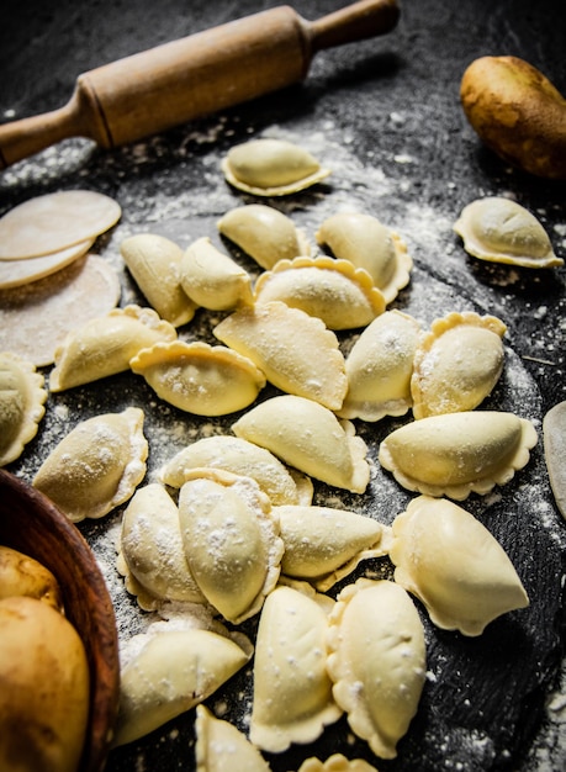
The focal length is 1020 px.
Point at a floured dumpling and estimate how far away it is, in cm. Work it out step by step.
Position in the image: (376, 661)
Opposite edges: (371, 580), (384, 757)
Span in pixels = √((384 - 371)² + (757 - 580)²) = 177 px
Physical span ≈ 7.3 cm
Depth = focal length × physical span / span in pixels = 1020 × 7.3 / 177 = 42.1 cm
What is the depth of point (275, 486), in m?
0.466
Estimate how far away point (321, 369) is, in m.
0.498
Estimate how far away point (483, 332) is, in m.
0.508
